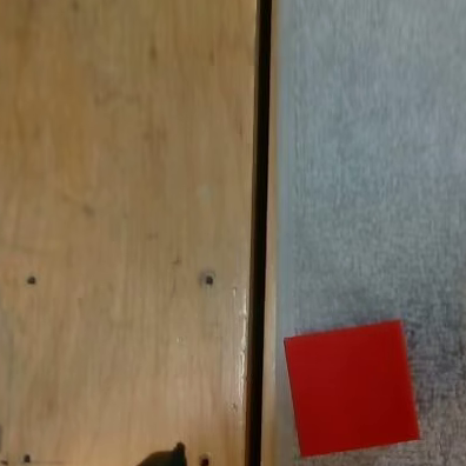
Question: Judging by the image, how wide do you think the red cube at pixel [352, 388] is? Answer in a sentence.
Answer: In reality, the red cube at pixel [352, 388] is 3.9 cm wide.

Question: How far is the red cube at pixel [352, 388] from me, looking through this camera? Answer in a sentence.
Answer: The red cube at pixel [352, 388] appears at a camera distance of 23.1 cm.

